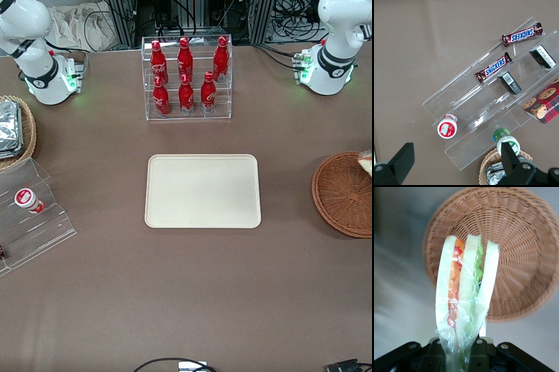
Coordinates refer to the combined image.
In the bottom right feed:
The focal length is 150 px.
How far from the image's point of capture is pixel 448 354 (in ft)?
0.362

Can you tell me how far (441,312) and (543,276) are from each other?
0.269 meters

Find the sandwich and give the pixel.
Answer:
[467,287]

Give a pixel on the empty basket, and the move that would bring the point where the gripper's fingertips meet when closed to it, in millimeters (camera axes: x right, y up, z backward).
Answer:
(520, 252), offset (121, 113, -156)

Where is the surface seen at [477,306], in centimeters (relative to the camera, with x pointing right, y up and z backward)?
(0.9, -2.2, -12.3)

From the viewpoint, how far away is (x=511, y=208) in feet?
0.945

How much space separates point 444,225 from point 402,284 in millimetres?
238

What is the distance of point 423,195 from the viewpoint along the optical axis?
1.122 ft

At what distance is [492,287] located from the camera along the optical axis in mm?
132

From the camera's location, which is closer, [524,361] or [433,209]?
[524,361]

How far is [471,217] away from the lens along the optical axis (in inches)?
12.62

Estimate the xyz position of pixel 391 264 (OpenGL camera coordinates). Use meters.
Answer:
(-0.213, 0.043, -0.439)

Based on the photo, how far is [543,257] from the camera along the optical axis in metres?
0.305

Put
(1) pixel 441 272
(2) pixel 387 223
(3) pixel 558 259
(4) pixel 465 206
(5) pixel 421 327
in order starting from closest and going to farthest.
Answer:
(1) pixel 441 272
(3) pixel 558 259
(4) pixel 465 206
(2) pixel 387 223
(5) pixel 421 327

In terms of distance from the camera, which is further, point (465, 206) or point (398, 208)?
point (398, 208)

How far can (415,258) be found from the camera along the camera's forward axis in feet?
1.350

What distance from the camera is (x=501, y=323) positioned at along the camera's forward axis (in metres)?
0.426

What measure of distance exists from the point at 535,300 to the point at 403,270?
36.0 cm

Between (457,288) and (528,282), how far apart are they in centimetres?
26.7
